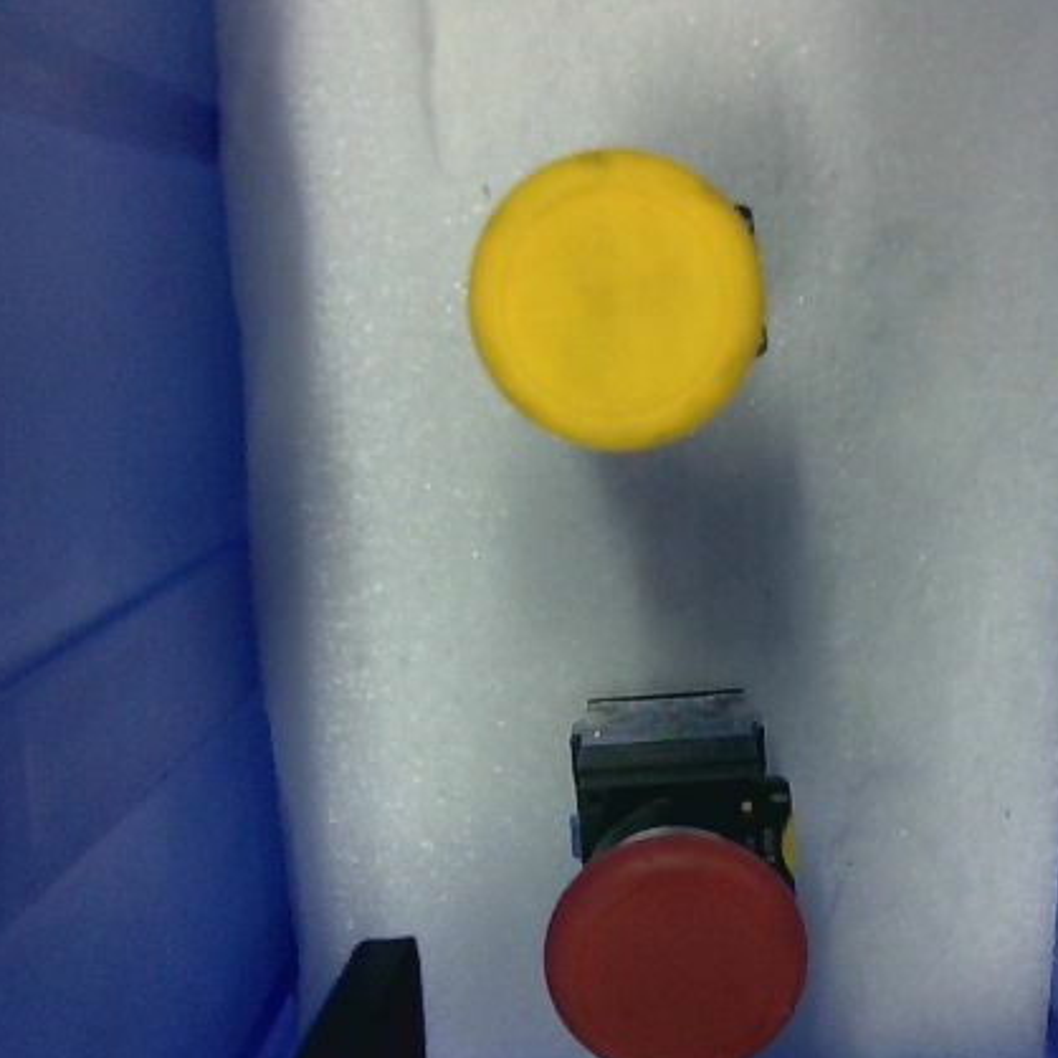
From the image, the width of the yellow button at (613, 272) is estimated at 3.7cm.
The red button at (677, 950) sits 16.7cm from the camera.
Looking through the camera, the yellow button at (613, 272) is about 14.8cm away.
